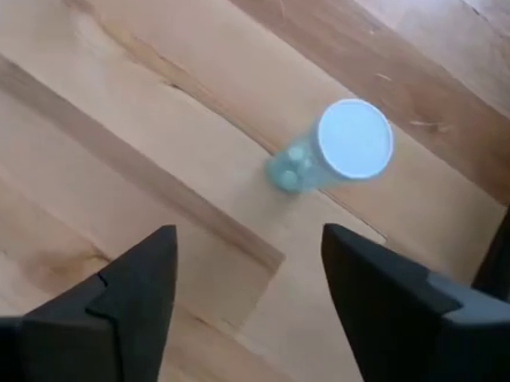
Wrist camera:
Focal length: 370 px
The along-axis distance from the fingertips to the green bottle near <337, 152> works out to 0.6in.
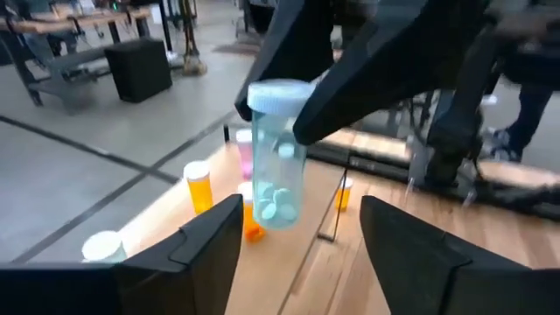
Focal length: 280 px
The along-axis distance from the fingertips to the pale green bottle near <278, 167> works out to 0.4in.
